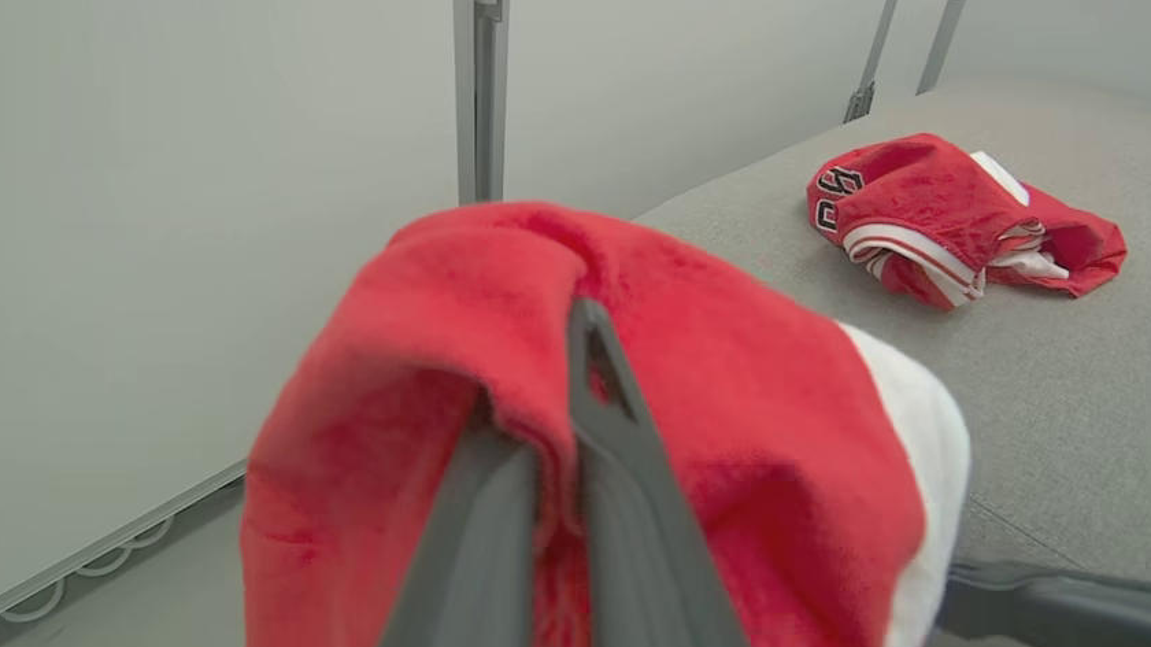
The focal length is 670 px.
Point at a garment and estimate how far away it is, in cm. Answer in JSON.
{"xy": [925, 210], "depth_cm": 44.5}
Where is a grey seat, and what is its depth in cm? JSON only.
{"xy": [1144, 392], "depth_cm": 41.8}
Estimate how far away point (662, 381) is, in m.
0.10
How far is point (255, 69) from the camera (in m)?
0.54
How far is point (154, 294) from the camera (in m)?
0.55
